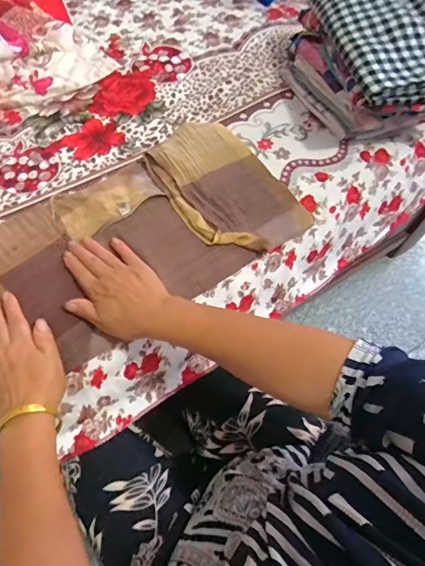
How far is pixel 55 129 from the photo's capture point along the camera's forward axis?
1.949 ft

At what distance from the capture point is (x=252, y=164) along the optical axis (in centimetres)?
55.5

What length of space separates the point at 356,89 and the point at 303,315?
1.920ft

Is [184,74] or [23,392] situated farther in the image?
[184,74]

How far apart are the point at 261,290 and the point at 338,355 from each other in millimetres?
183

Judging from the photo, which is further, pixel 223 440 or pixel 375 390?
pixel 223 440

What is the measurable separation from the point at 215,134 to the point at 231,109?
89 millimetres

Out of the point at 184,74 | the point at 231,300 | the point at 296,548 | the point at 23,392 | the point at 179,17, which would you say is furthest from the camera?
the point at 179,17

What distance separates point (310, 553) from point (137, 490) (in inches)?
9.94

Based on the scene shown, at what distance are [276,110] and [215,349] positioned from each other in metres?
0.424

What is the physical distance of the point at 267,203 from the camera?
53.2cm

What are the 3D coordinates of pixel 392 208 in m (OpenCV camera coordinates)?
(0.275, -0.114, 0.633)

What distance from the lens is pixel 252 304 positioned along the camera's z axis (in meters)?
0.540

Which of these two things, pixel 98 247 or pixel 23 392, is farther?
pixel 98 247

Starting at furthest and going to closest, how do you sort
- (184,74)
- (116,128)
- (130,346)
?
(184,74), (116,128), (130,346)

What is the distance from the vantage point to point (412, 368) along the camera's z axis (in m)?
0.313

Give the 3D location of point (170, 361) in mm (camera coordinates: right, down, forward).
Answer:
(-54, 99, 508)

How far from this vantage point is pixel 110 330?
429 millimetres

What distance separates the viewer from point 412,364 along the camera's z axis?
31.7 cm

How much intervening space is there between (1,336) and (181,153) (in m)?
0.328

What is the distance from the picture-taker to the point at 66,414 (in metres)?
0.450

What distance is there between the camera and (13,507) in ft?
1.054

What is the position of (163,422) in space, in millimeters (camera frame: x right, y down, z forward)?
(-74, 206, 598)
